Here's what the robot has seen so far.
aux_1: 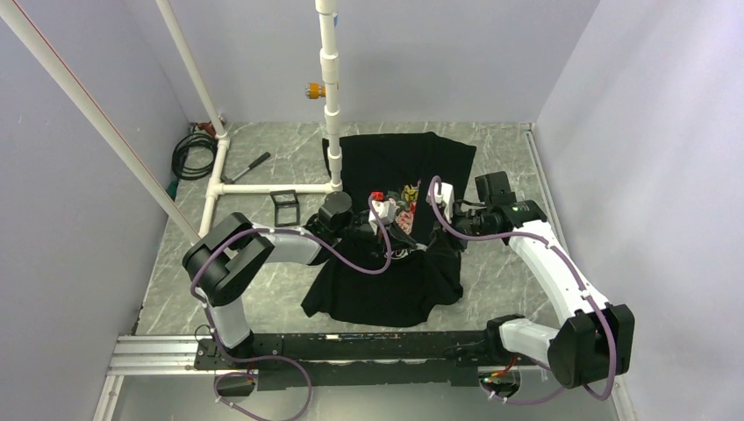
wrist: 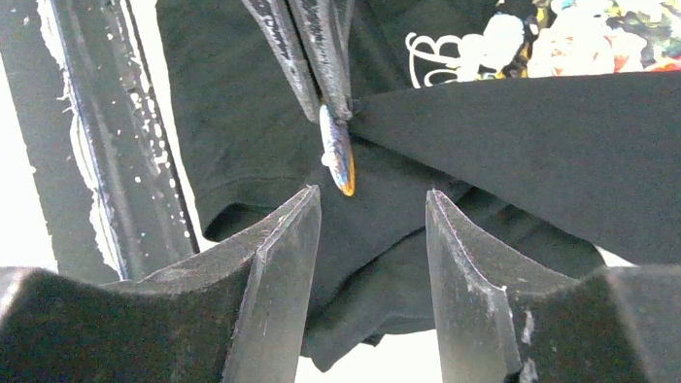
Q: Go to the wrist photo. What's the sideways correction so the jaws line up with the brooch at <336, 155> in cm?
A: 1.2cm to the left.
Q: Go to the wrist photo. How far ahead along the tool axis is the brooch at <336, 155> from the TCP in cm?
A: 1.2cm.
